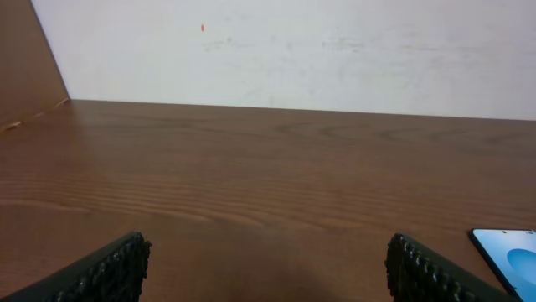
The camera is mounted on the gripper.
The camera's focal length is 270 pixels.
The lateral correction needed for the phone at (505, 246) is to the right.
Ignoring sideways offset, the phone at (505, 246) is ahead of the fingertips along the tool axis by 14.3 cm.
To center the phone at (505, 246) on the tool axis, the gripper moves 25.1 cm to the right and 14.5 cm down.
